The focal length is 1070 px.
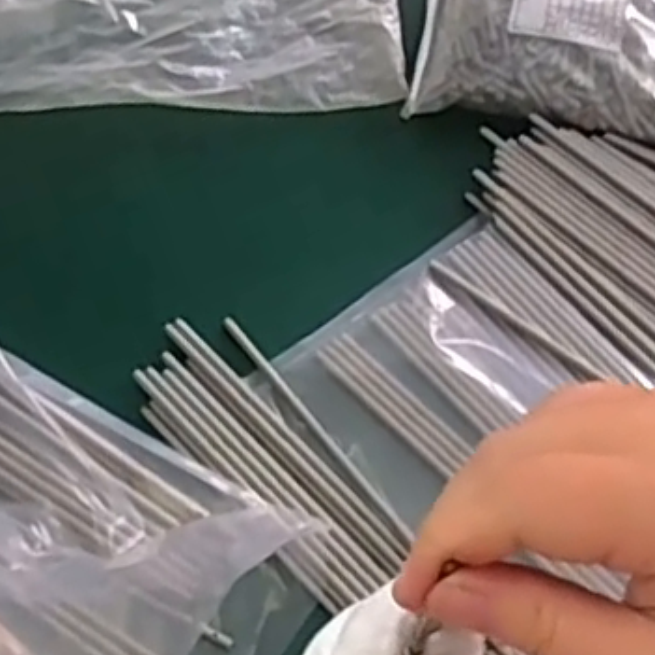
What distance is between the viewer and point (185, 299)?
64.5 cm

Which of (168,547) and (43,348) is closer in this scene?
(168,547)

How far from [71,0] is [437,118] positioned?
0.247 meters

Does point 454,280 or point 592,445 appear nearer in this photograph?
point 592,445

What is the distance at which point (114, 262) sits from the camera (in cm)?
65.1

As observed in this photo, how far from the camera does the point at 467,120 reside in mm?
669

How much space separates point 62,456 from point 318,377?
145mm

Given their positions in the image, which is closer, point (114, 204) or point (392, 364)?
point (392, 364)

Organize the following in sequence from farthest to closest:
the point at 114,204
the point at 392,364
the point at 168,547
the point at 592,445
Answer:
the point at 114,204 > the point at 392,364 > the point at 168,547 > the point at 592,445

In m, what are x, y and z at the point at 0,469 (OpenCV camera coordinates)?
(-0.169, 0.073, 0.545)

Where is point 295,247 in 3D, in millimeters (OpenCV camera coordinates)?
(-20, -49, 655)

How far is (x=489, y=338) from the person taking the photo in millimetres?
606

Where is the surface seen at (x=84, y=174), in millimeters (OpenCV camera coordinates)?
(-150, -95, 660)

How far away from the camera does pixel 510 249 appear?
0.627 metres

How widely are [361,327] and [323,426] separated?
2.56 inches

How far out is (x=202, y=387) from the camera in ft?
1.911

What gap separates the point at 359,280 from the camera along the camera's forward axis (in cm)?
65.1

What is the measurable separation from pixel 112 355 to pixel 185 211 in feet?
0.330

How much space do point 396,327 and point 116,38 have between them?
0.268m

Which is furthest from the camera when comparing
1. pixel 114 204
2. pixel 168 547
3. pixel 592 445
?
pixel 114 204

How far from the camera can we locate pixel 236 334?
599 mm

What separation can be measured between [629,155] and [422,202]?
12.6 centimetres

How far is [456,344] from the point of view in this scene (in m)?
0.590
